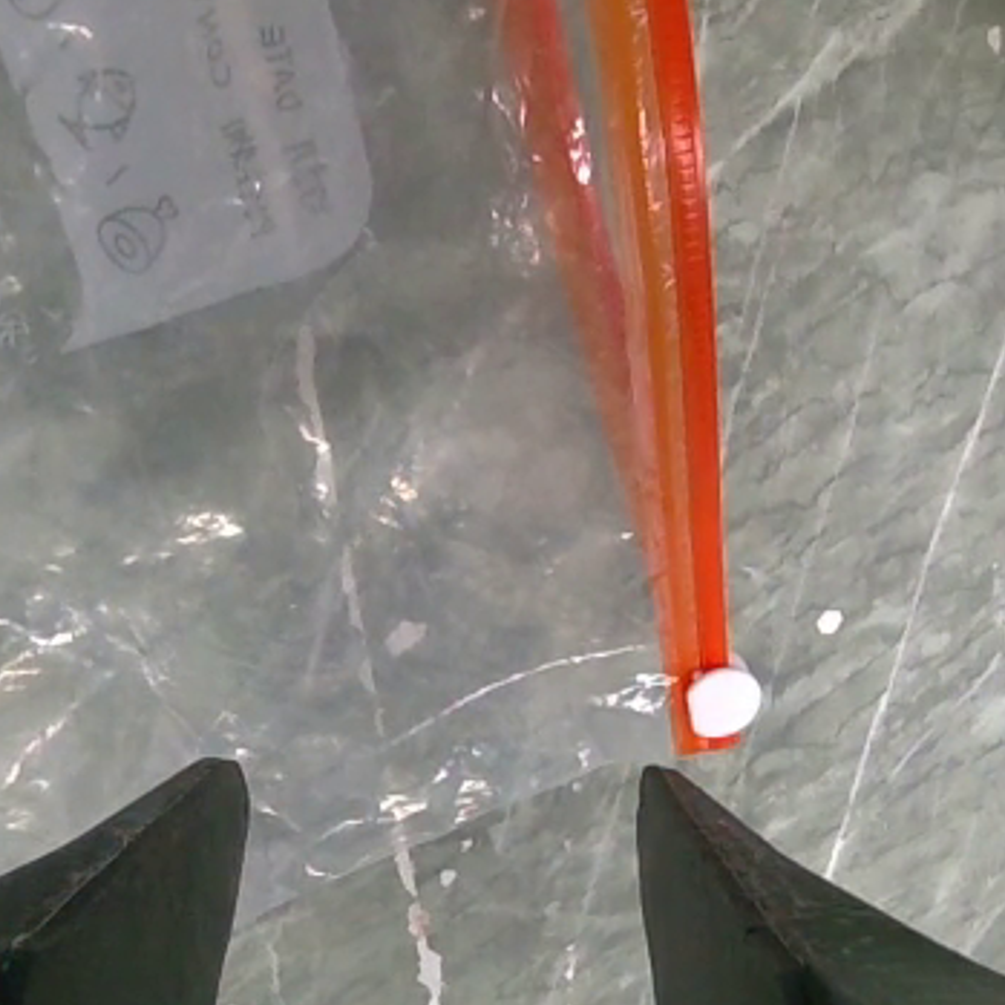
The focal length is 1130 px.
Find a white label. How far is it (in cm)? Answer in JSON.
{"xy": [177, 76], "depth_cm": 17.4}
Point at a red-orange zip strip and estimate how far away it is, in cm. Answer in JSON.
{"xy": [669, 300], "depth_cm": 19.0}
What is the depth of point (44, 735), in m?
0.202
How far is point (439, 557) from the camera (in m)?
0.224
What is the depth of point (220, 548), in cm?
20.4
